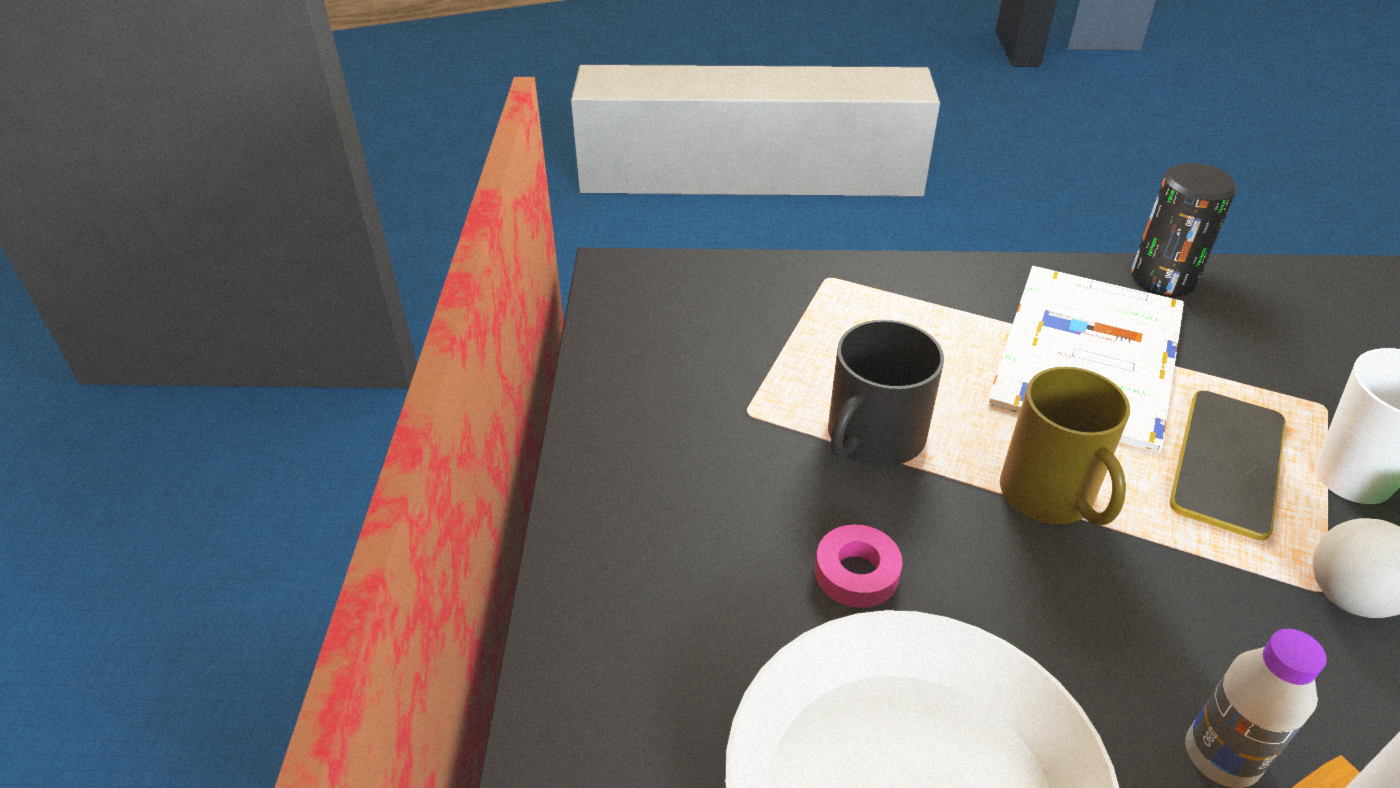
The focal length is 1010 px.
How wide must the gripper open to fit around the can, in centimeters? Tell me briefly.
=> Probably around 6.6cm.
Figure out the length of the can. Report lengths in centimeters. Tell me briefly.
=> It's about 13.3cm long.
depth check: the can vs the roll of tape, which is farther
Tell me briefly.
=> The can is farther.
